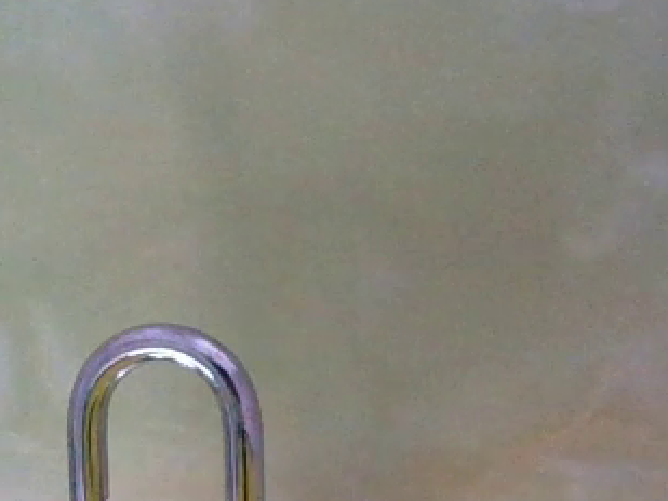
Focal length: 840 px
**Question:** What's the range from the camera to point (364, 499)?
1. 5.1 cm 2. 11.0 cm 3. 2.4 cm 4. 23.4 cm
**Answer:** 2

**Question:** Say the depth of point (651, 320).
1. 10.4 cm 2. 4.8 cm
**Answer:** 1

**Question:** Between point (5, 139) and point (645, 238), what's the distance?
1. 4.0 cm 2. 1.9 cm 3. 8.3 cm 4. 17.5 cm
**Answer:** 3

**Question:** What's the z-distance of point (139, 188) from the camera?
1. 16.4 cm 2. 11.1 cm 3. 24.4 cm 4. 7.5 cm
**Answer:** 2

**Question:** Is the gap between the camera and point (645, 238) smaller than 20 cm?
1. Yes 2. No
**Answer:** 1

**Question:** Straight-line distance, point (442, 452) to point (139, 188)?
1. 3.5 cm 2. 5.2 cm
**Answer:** 2

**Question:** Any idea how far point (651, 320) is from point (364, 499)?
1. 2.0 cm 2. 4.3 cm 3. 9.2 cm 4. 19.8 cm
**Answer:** 2

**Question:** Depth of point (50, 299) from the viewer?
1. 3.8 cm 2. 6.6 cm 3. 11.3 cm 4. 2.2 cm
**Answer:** 3

